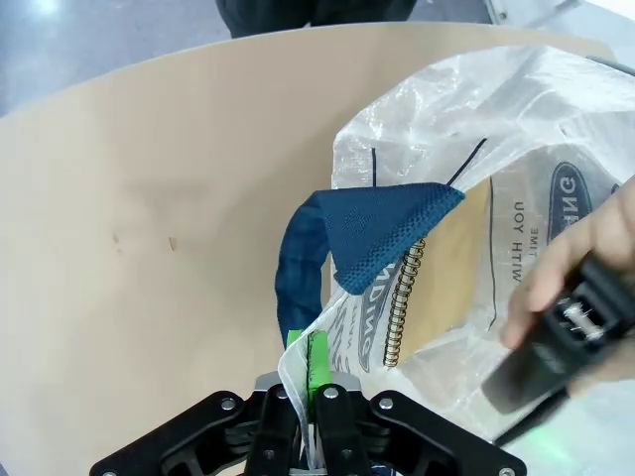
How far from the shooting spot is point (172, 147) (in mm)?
293

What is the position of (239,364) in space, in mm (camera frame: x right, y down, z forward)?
(-87, 110, 349)

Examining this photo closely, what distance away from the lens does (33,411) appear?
291mm

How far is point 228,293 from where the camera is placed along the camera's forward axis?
0.339 metres

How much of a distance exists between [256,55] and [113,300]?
26.5 cm

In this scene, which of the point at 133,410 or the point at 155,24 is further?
the point at 155,24

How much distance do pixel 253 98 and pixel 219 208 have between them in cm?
10.3

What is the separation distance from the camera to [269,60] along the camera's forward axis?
10.33 inches

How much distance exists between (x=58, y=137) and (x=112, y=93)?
0.075 m

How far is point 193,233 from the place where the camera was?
32.0cm

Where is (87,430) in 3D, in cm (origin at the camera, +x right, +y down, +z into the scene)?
(-27.0, 19.9, 31.1)

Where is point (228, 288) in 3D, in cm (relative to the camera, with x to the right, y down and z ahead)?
(-9.3, 3.0, 33.8)

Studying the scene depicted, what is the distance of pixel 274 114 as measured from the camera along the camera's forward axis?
28.4 centimetres

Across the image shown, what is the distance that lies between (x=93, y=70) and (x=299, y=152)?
1.126 m

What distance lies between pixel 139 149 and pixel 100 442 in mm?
326

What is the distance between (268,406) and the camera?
100mm

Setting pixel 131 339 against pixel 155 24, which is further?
pixel 155 24

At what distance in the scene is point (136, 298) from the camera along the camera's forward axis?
31.8 centimetres

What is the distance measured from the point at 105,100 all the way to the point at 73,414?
1.107 ft

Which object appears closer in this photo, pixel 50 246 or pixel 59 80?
pixel 50 246

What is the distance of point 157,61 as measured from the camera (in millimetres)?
262
